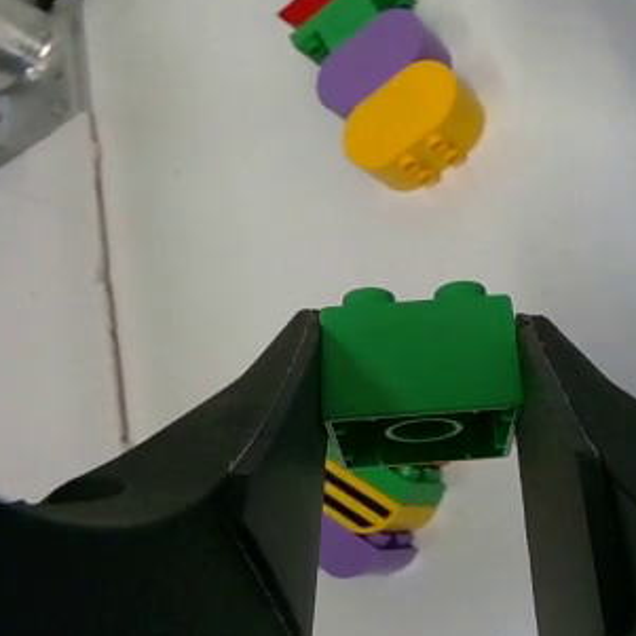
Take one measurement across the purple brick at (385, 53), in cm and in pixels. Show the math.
Real span ≈ 6.4 cm
Opposite edges: (317, 88), (430, 31)
Span in pixels = √((430 - 317)² + (88 - 31)²) = 127 px
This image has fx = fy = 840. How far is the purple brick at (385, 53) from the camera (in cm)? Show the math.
Distance = focal length · real span / span in pixels = 840 · 6.4 / 127 = 42.3 cm
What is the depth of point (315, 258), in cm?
42.0
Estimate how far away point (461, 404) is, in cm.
12.8
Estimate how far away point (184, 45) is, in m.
0.525
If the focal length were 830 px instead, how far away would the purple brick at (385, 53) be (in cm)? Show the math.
Distance = focal length · real span / span in pixels = 830 · 6.4 / 127 = 41.8 cm
